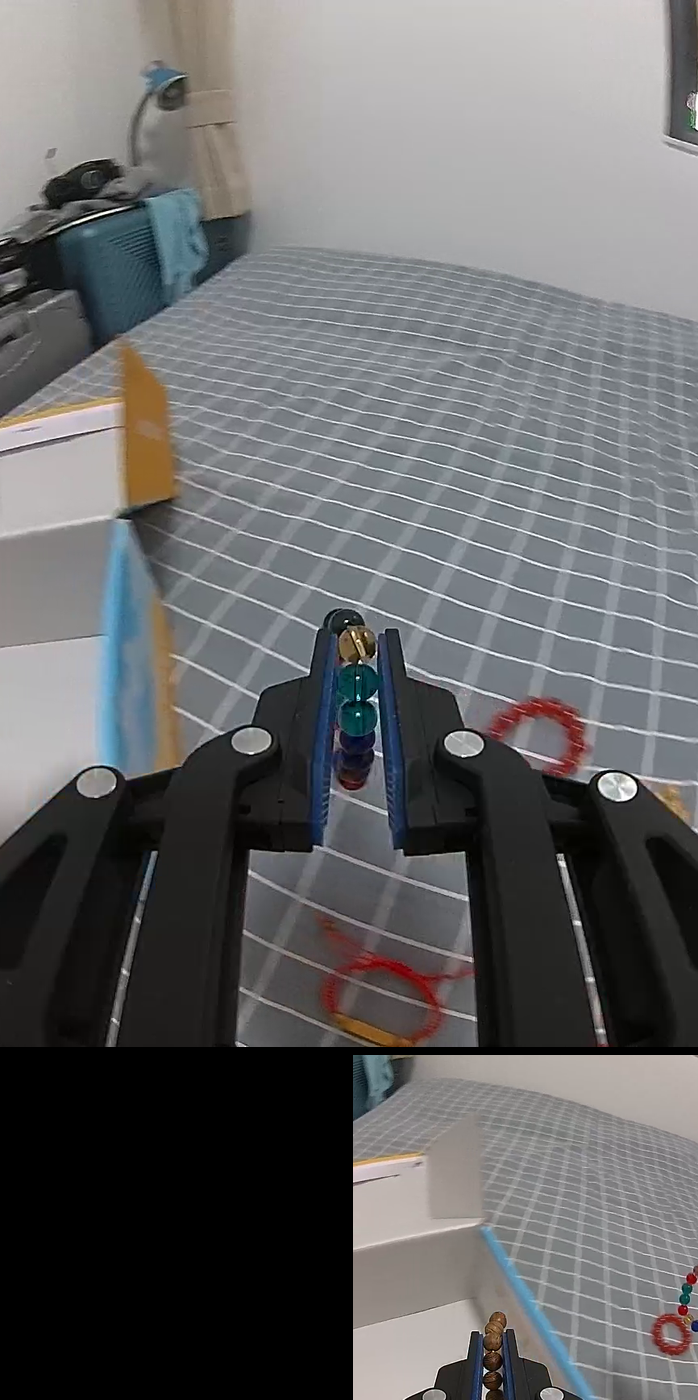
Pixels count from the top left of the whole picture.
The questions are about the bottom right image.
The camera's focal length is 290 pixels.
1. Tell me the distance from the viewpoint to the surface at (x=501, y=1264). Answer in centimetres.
The depth is 26 centimetres.
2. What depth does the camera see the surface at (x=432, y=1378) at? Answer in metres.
0.26 metres or so.
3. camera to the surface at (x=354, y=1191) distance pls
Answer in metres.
Close to 0.41 metres.
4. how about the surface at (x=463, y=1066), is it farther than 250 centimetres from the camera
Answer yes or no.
no
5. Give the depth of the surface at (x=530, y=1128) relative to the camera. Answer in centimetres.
It's about 87 centimetres away.
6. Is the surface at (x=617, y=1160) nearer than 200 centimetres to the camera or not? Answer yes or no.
yes
